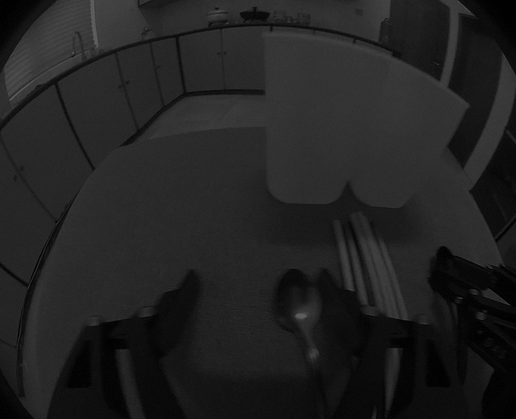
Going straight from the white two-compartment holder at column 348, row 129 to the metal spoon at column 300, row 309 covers 10.8 cm.
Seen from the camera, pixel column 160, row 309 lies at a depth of 7.7 cm.
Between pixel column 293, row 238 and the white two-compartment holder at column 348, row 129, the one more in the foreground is the white two-compartment holder at column 348, row 129.
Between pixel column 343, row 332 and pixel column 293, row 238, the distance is 8.4 cm.
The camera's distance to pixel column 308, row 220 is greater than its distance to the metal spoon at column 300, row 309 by 5.3 cm.
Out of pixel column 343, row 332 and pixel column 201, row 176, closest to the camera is pixel column 343, row 332.
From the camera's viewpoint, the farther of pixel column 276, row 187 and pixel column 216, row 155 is pixel column 216, row 155.
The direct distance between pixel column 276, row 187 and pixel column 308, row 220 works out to 3.8 cm.
